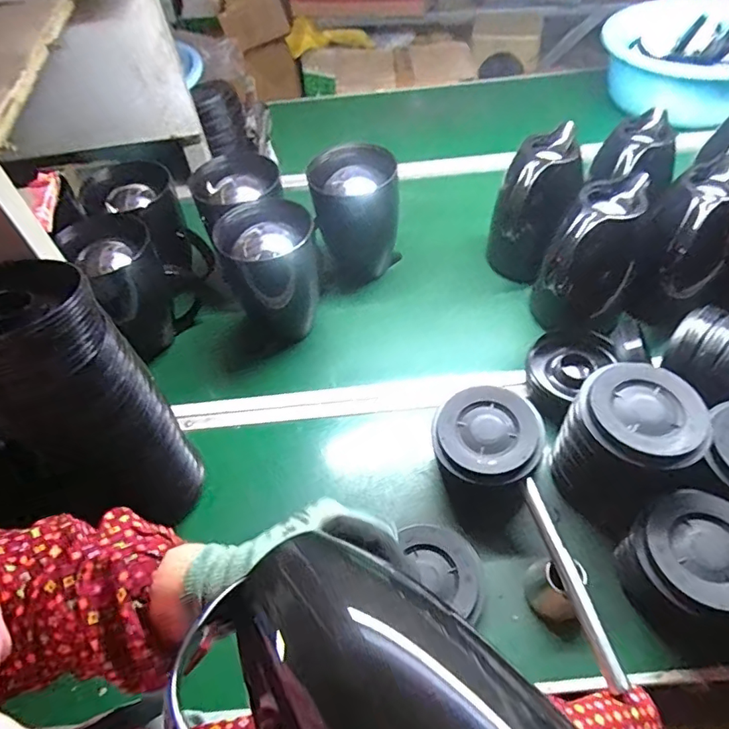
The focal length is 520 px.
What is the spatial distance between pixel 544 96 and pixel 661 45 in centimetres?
23.0

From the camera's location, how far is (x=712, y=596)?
459mm

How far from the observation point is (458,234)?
871 mm

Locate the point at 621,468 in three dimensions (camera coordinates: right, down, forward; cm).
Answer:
(31.0, 12.6, 62.8)

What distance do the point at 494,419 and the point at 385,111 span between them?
0.855m

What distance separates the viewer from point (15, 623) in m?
0.339

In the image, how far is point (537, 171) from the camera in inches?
26.83

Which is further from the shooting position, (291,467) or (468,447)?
(291,467)

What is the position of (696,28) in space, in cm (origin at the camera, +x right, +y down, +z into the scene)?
(63.9, -64.8, 100.2)

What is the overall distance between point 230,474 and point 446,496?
0.939ft

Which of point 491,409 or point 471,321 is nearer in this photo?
point 491,409

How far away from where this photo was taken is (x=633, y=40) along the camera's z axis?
105.2 centimetres

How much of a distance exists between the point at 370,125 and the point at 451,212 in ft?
1.350

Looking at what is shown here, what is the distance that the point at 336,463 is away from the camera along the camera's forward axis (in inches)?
28.82

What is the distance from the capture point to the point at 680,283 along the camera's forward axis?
2.359ft

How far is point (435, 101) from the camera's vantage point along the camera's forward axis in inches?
45.77

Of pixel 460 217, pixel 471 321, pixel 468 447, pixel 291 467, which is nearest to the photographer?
pixel 468 447

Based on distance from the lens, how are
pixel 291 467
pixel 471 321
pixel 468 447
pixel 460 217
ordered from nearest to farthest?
pixel 468 447 < pixel 291 467 < pixel 471 321 < pixel 460 217

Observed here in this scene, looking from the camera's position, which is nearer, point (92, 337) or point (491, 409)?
point (92, 337)

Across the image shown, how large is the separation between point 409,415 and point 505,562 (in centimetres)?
22.4

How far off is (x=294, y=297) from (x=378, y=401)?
0.188 meters

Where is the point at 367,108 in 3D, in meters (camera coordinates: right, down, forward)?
(0.007, -0.564, 1.145)

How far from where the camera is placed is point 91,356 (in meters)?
0.427
